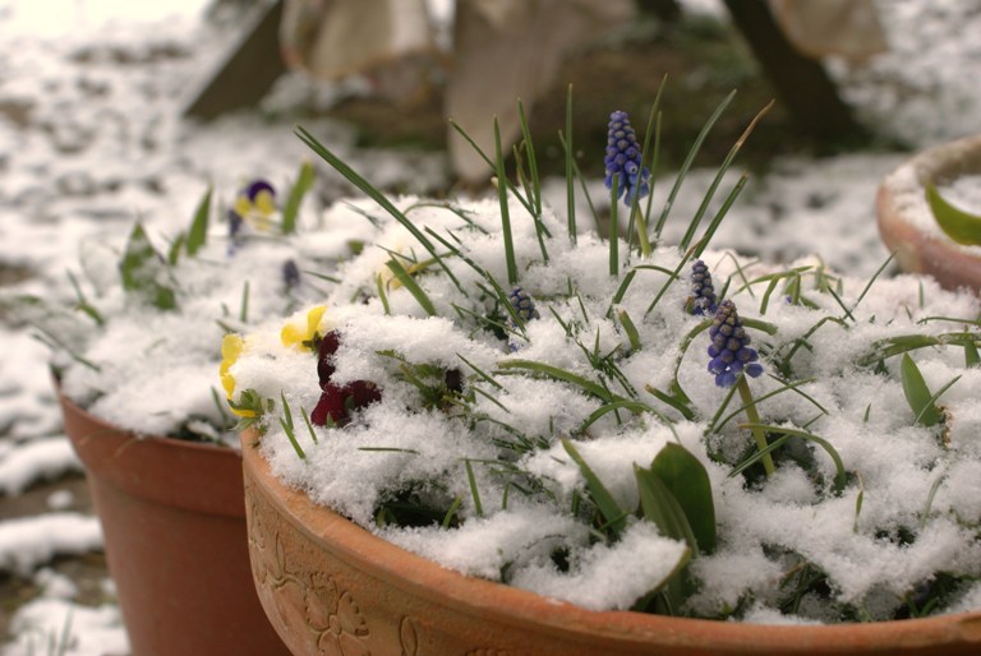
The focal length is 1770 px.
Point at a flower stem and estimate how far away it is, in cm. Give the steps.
Location: (756, 421)
Endpoints: (740, 375), (772, 475)
Size in the image = √((772 - 740)² + (475 - 375)²) = 105 px
Physical size ≈ 4.8 cm
Distance = focal length · physical size / size in the image = 1770 · 4.8 / 105 = 80.9 cm
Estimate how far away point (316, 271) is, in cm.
120.4
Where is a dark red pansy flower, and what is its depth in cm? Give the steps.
Location: (336, 395)
Endpoints: (327, 333), (346, 423)
Size in the image = √((346 - 327)² + (423 - 333)²) = 92 px
Physical size ≈ 4.4 cm
Distance = focal length · physical size / size in the image = 1770 · 4.4 / 92 = 84.7 cm
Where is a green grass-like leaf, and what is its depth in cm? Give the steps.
Location: (374, 197)
Endpoints: (298, 126), (464, 292)
Size in the image = √((464 - 298)² + (292 - 126)²) = 235 px
Physical size ≈ 11.4 cm
Distance = focal length · physical size / size in the image = 1770 · 11.4 / 235 = 85.9 cm
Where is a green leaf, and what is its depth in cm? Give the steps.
Location: (503, 207)
Endpoints: (494, 116), (512, 283)
Size in the image = √((512 - 494)² + (283 - 116)²) = 168 px
Physical size ≈ 8.3 cm
Distance = focal length · physical size / size in the image = 1770 · 8.3 / 168 = 87.4 cm
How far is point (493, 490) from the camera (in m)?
0.81
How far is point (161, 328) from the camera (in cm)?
118.7
